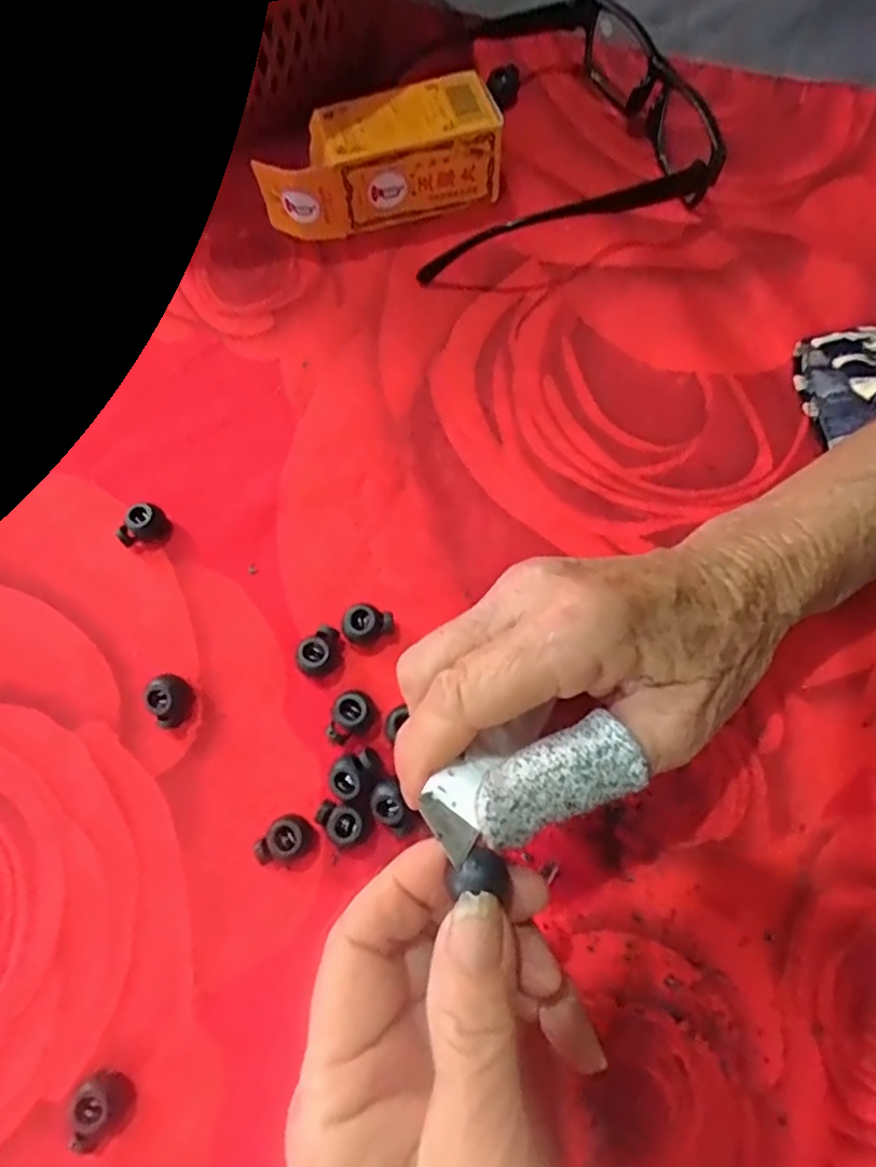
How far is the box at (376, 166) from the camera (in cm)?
30.7
